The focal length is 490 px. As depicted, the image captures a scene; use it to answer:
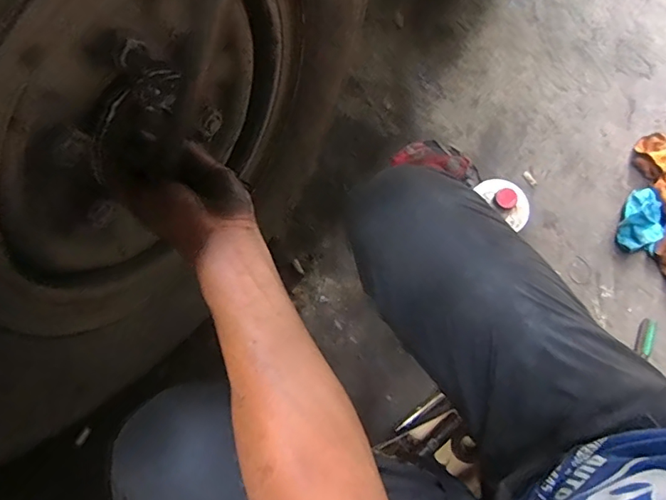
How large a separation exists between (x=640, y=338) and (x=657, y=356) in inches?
1.45

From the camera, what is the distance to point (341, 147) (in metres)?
0.90

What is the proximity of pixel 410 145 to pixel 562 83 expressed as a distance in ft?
1.06

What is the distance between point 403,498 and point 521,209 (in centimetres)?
41.4

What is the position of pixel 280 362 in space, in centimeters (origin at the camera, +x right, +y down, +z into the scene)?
(-3.8, 8.2, 35.5)

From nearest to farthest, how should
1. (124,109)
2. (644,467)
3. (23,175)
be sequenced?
(644,467)
(23,175)
(124,109)

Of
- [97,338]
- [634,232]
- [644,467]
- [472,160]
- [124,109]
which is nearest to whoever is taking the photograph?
[644,467]

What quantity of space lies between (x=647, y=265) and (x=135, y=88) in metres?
0.84

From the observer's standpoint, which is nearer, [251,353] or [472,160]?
[251,353]

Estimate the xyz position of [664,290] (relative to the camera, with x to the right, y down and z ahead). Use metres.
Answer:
(0.566, 0.068, 0.825)

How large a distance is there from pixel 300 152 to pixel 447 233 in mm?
496

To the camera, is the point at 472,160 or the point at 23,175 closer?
the point at 23,175

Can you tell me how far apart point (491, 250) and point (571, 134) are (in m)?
0.58

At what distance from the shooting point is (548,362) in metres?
0.43

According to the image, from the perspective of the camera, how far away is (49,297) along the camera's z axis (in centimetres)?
45.4

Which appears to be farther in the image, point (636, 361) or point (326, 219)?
point (326, 219)

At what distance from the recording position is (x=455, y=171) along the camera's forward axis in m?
0.88

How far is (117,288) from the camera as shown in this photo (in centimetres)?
51.8

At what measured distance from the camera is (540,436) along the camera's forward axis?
433 mm

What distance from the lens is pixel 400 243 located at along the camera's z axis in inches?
18.15

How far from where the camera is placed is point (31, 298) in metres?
0.43

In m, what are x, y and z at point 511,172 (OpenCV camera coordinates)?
(0.329, -0.143, 0.898)

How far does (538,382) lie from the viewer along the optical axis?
0.43m
